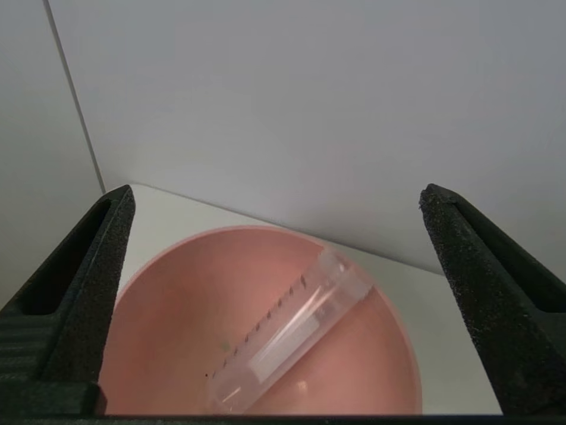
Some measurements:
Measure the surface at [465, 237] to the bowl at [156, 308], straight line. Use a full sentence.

Measured point to point, the surface at [465, 237] and the bowl at [156, 308] are 16.8 centimetres apart.

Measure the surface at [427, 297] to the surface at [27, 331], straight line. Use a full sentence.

Measured point to point, the surface at [427, 297] and the surface at [27, 331] are 28.6 centimetres apart.

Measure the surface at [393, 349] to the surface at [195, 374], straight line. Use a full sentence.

Measured point to point, the surface at [393, 349] and the surface at [195, 374] are 11.7 centimetres apart.

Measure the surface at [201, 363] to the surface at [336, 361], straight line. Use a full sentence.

Measured point to point, the surface at [201, 363] and the surface at [336, 361] are 8.3 centimetres apart.

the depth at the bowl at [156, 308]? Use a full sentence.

Measured from the camera, the bowl at [156, 308] is 21.2 centimetres away.

